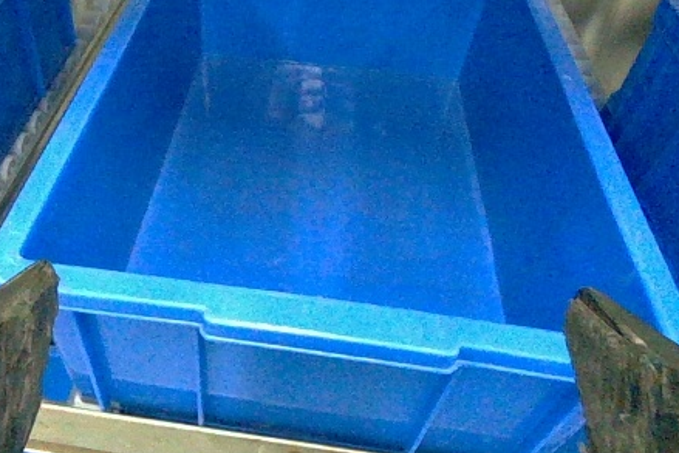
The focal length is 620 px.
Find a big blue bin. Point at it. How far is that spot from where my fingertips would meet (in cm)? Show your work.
Where the fingertips would meet: at (307, 286), depth: about 10.2 cm
Big blue bin: at (324, 197), depth: about 59.6 cm
Forward = object depth - fingertip depth = 59.6 - 10.2 = 49.4 cm
Right of the fingertips: about 5.9 cm
Down from the fingertips: about 1.8 cm
Straight-line distance = sqrt(forward^2 + right^2 + down^2) = sqrt(49.4^2 + 5.9^2 + 1.8^2) = 49.8 cm
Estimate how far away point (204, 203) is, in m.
0.59
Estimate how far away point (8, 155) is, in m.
0.55
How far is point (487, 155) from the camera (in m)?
0.60
